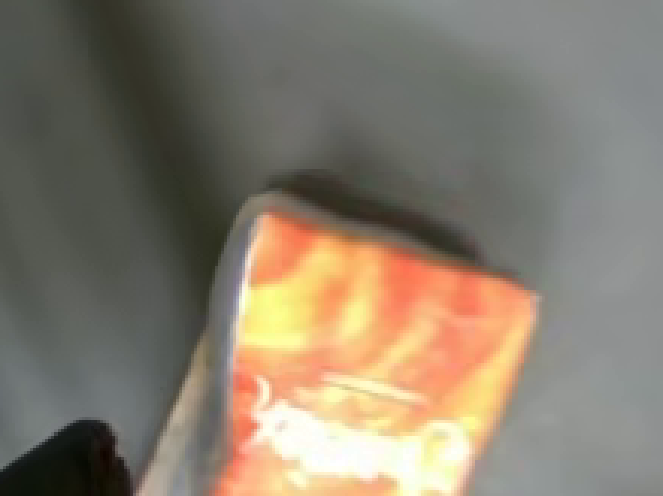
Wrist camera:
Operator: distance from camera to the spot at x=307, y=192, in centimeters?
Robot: 20.4 centimeters
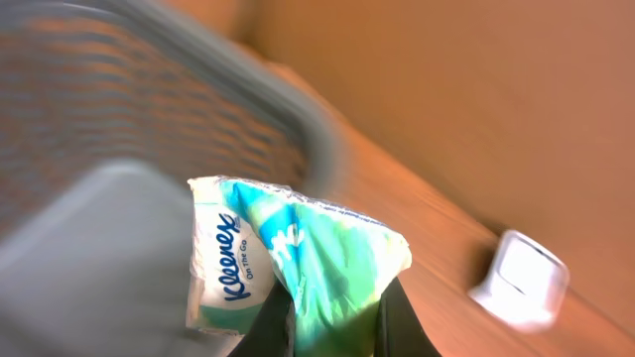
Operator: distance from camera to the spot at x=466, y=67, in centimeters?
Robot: 49.4 centimeters
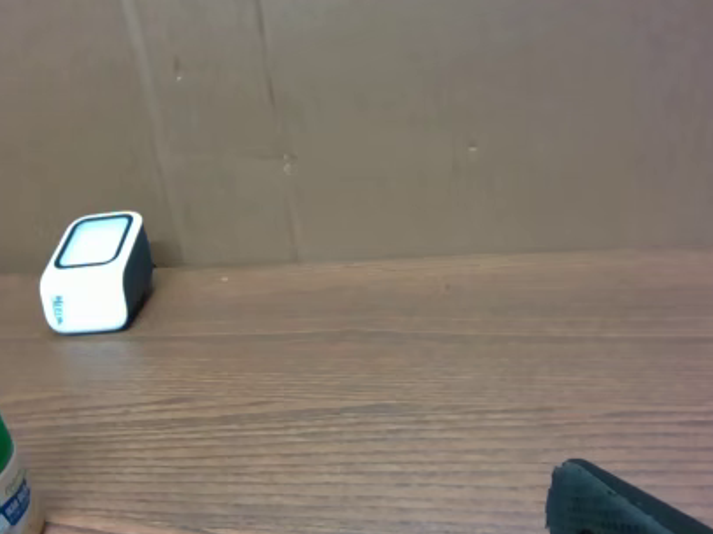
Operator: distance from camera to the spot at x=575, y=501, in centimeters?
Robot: 9.1 centimeters
